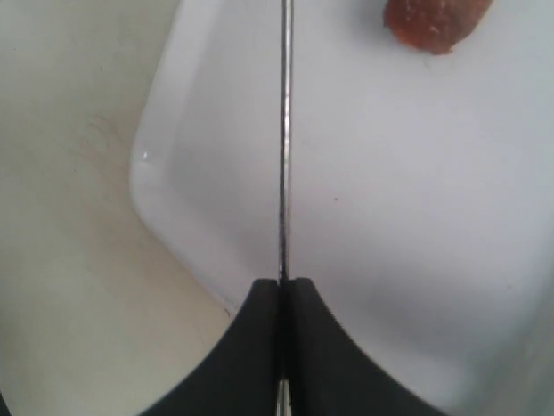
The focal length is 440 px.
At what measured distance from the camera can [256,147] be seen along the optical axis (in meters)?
0.172

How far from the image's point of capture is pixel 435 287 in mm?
126

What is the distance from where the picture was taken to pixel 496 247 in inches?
4.56

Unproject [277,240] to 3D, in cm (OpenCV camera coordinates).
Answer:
(0.0, 1.2, 16.3)

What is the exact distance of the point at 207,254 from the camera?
187 millimetres

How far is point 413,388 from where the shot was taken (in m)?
0.129

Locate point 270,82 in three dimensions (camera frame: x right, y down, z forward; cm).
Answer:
(-0.3, -4.9, 16.9)

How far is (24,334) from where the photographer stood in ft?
1.011

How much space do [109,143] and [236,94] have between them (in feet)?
0.347

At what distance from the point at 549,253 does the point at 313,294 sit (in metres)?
0.059

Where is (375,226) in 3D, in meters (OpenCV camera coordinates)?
(0.031, 0.006, 0.138)

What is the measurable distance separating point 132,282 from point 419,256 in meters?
0.153

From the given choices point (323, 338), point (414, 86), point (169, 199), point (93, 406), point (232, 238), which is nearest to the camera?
point (323, 338)

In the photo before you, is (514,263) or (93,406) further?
(93,406)

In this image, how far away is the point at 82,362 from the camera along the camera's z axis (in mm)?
255

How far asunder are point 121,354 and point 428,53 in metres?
0.200

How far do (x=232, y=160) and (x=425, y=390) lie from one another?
108mm

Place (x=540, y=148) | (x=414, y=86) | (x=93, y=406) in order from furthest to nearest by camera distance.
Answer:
(x=93, y=406) > (x=414, y=86) > (x=540, y=148)

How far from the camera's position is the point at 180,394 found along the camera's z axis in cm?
6.9

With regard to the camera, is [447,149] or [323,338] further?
[447,149]

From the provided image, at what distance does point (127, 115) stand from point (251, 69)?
3.78 inches

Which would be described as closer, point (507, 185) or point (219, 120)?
point (507, 185)

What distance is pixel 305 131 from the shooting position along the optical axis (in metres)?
0.157
